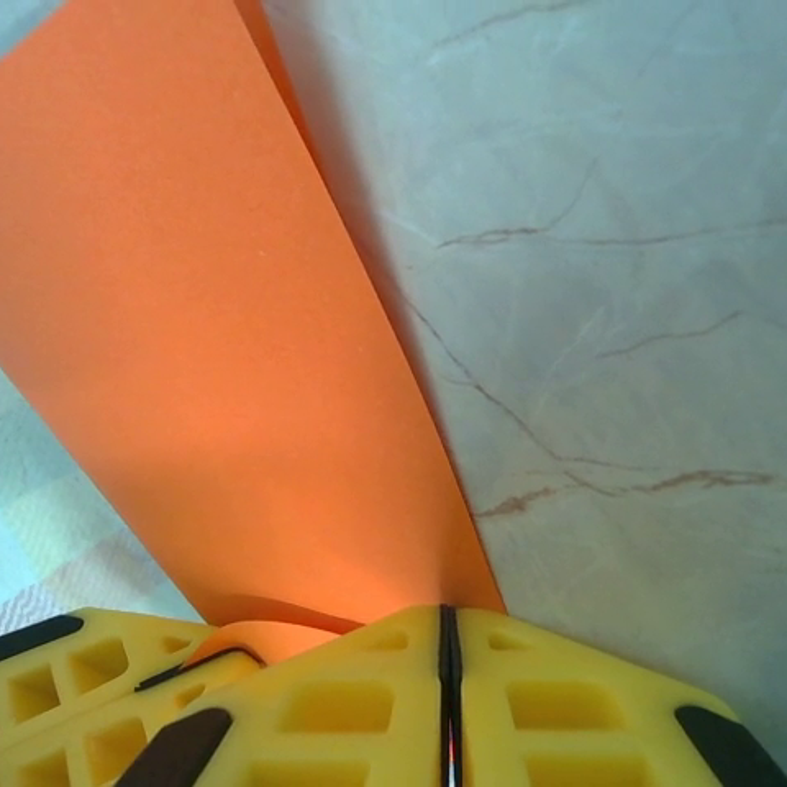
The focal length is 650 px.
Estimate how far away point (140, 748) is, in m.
0.12
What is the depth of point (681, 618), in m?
0.07
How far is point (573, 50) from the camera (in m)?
0.05
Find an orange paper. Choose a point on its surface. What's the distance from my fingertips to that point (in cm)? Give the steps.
Where the fingertips would meet: pixel (451, 638), depth ≈ 9.3 cm
Orange paper: pixel (138, 241), depth ≈ 8.9 cm
Forward = object depth − fingertip depth = 8.9 − 9.3 = -0.4 cm
Right of the fingertips ≈ -4.4 cm
Down from the fingertips ≈ -5.7 cm
Total distance = √(forward² + right² + down²) = √((-0.4)² + (-4.4)² + (-5.7)²) = 7.2 cm
